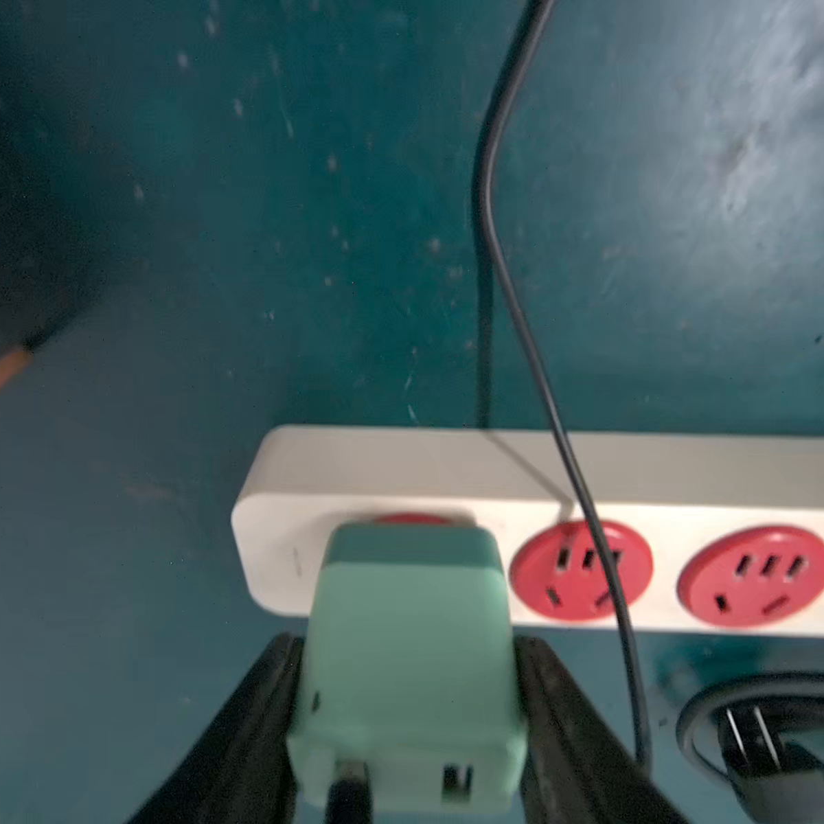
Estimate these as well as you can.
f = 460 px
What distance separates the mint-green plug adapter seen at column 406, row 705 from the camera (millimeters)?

About 80 millimetres.

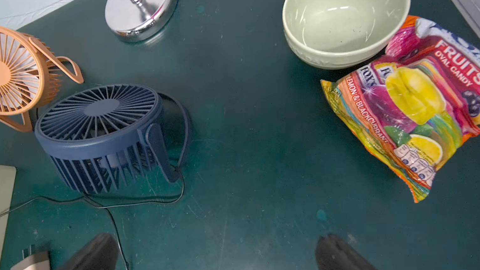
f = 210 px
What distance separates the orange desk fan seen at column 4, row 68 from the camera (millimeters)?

About 331 millimetres.

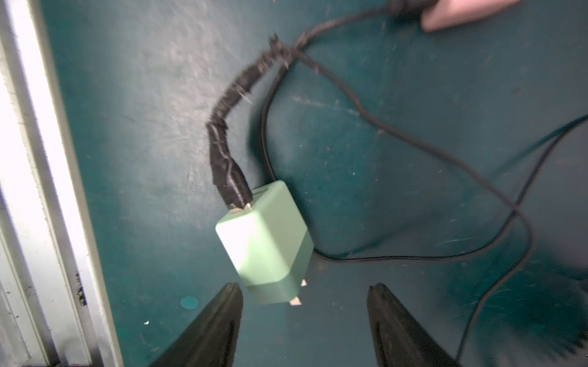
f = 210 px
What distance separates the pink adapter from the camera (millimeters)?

About 93 millimetres.

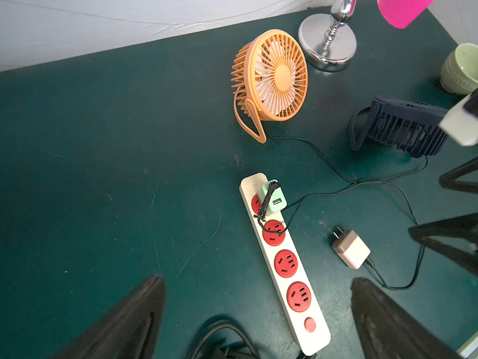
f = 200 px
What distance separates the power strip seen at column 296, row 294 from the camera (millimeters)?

About 285 millimetres.

